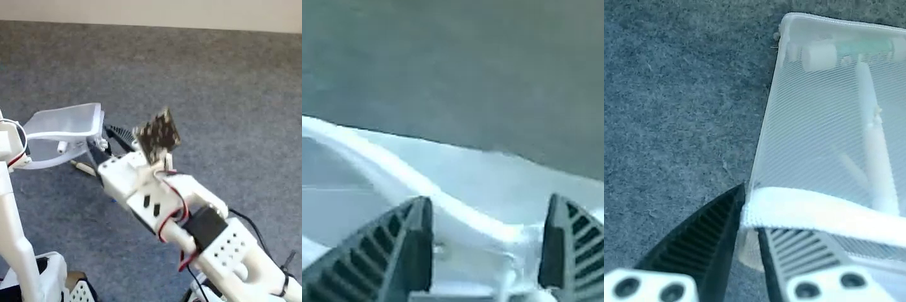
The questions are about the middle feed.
Tell me the distance from the viewpoint to pixel (x=415, y=278). No need to be exact.

12 cm

Along the viewing direction, how far away is pixel (x=585, y=140)? No need to be exact.

41 cm

please estimate depth for pixel (x=451, y=67)
No need to be exact.

49 cm

which is deeper pixel (x=445, y=81) or pixel (x=536, y=157)

Pixel (x=445, y=81)

Estimate depth: pixel (x=373, y=74). No need to be exact.

50 cm

For this image, determine the depth of pixel (x=511, y=52). No need to be exact.

50 cm

